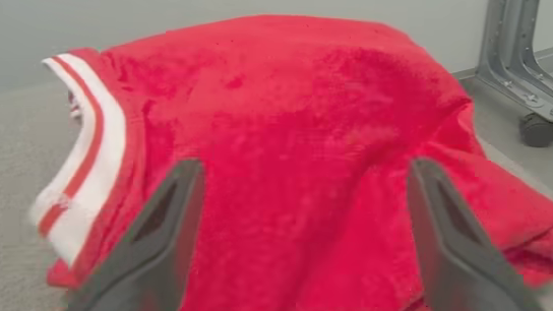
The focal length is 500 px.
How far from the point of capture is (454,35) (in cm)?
91.2

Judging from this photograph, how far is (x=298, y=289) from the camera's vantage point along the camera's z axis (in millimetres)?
177

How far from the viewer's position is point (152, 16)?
0.71 metres

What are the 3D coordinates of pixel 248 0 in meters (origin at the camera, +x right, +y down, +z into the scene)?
(-0.045, -0.233, 0.740)

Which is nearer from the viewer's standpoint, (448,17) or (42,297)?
(42,297)

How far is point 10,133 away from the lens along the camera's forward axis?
330 millimetres

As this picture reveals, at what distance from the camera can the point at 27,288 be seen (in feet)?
0.73

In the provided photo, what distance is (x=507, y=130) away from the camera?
2.778 feet

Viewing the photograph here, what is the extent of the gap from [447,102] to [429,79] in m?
0.01

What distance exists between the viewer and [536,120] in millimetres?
803

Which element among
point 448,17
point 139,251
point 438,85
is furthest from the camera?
point 448,17

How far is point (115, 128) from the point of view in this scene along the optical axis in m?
0.19

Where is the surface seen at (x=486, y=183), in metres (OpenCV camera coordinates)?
(0.092, 0.012, 0.220)

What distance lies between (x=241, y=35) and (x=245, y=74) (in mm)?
39

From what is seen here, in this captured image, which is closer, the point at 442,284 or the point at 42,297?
the point at 442,284

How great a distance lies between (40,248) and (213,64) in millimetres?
119

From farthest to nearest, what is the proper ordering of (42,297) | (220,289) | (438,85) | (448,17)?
(448,17)
(438,85)
(42,297)
(220,289)

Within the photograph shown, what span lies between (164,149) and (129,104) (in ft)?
0.11

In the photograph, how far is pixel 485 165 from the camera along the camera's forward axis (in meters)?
0.23

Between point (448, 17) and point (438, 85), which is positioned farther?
point (448, 17)

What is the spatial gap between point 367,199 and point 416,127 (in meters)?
0.06

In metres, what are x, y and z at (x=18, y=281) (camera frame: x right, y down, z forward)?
(-0.114, 0.055, 0.226)
